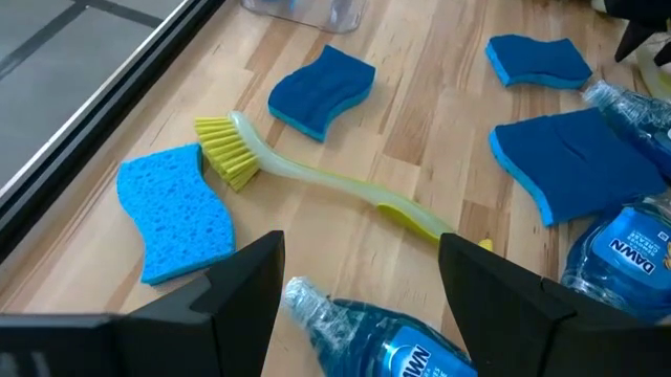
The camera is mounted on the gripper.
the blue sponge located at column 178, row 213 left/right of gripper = left
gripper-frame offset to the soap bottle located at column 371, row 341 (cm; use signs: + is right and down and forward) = [+1, +10, +7]
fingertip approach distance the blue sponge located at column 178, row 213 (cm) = 14
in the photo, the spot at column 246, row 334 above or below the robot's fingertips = below
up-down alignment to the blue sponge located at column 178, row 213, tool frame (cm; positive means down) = +5
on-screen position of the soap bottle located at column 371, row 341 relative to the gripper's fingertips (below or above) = below
